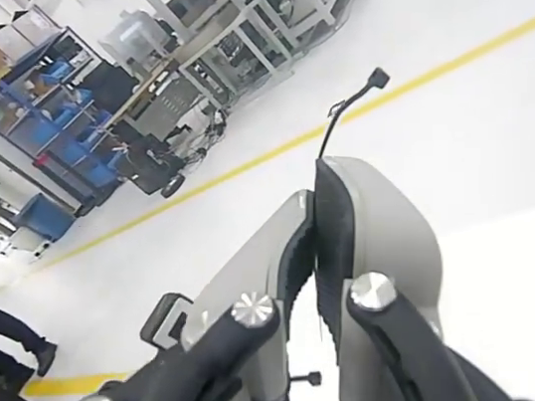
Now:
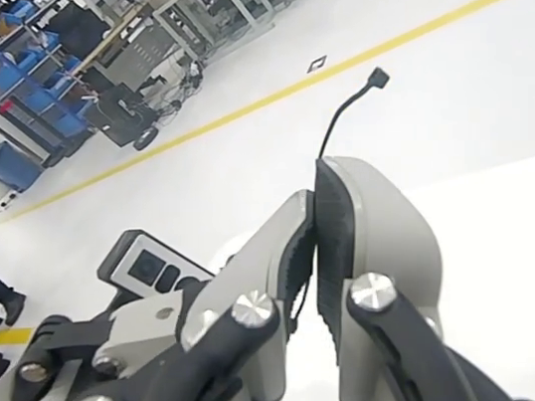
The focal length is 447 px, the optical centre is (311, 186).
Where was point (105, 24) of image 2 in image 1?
[135, 79]
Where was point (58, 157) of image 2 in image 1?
[89, 207]
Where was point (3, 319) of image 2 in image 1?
[35, 370]
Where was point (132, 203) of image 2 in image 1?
[160, 250]
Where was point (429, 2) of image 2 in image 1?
[442, 44]
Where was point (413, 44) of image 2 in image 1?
[426, 87]
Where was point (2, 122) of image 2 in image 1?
[38, 175]
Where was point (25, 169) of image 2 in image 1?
[58, 219]
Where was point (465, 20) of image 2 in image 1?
[479, 60]
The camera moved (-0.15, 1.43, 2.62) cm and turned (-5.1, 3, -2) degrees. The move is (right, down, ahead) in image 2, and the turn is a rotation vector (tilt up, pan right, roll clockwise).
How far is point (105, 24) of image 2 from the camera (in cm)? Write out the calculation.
Match in image 1: (135, 79)
Lens distortion: small
With the camera's turn undone = (135, 79) rotated by (5.1, -3, 2) degrees = (107, 26)
Shift in x = 107 - 105 = 2 px, too small to triangulate
Estimated depth ≈ 397.6 cm
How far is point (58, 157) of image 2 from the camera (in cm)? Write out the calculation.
Match in image 1: (89, 207)
Lens distortion: small
With the camera's turn undone = (89, 207) rotated by (5.1, -3, 2) degrees = (59, 159)
Shift in y = 159 - 157 = 2 px, too small to triangulate
Estimated depth ≈ 485.8 cm
